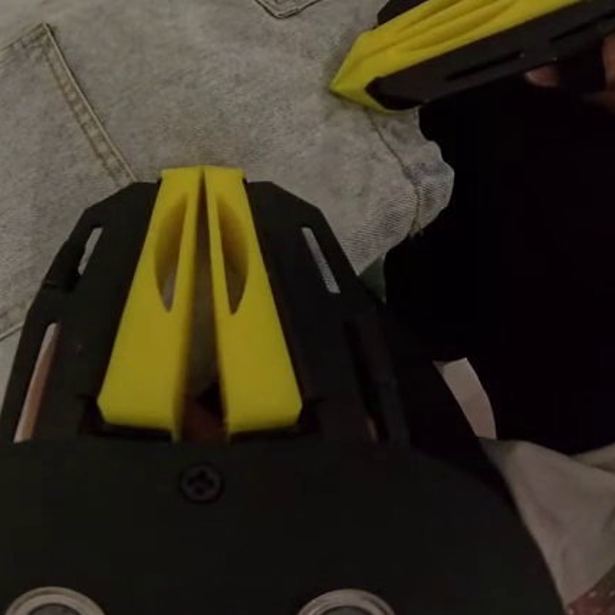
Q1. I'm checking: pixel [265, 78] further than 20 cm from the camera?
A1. yes

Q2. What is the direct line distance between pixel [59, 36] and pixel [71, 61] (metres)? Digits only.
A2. 0.037

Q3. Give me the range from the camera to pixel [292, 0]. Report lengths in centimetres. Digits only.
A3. 27.0

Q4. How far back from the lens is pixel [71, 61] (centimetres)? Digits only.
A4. 24.2

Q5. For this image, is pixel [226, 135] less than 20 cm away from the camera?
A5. no

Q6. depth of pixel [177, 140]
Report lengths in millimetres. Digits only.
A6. 244

